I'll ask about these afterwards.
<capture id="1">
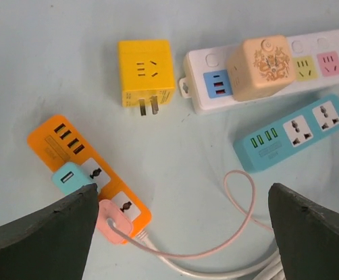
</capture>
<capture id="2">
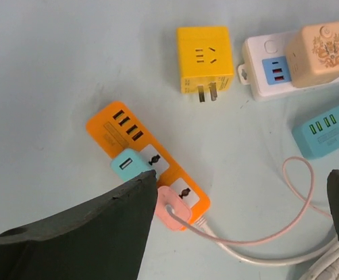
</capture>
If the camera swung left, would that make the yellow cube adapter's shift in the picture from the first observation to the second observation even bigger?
yes
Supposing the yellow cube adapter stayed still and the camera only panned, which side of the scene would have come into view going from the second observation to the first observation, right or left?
right
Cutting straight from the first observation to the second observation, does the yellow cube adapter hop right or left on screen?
right
